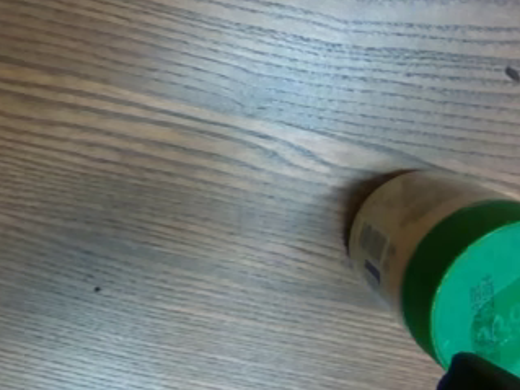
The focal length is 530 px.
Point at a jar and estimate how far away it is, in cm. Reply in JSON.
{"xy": [494, 278], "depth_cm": 17.3}
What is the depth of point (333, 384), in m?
0.274
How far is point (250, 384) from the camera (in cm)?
27.3
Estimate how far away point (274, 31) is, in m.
0.236
